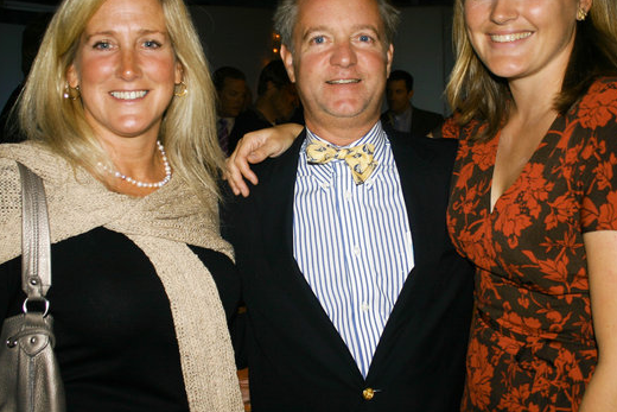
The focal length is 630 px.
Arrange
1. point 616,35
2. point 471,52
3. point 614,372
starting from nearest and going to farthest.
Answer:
point 614,372 < point 616,35 < point 471,52

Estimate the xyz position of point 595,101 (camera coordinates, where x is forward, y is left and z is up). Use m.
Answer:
(1.49, -0.68, 0.25)

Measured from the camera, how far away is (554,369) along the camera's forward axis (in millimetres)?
1588

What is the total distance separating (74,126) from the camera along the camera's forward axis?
5.87 ft

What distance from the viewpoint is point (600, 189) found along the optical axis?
1401 millimetres

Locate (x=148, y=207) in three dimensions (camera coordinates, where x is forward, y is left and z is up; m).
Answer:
(1.74, 0.44, 0.00)

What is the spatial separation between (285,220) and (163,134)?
21.9 inches

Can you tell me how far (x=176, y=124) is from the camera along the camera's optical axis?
2.11 meters

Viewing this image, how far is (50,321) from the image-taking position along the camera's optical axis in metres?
1.44

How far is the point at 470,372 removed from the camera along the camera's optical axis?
181 cm

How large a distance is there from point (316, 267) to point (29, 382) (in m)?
0.80

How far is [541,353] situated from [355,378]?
48cm

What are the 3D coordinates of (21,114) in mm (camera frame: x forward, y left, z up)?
(1835, 834, 266)

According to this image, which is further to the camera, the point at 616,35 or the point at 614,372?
the point at 616,35

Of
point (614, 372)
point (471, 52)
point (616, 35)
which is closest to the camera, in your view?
point (614, 372)

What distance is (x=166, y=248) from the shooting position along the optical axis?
1.70m

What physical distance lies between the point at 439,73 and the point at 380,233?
916 cm

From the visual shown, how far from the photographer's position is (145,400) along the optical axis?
1.61 m

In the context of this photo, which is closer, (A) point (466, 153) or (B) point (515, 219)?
(B) point (515, 219)

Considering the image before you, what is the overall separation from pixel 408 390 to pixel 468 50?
1095 millimetres

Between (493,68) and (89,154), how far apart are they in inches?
44.9

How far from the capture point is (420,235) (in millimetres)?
1827

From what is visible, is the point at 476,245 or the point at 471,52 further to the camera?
the point at 471,52
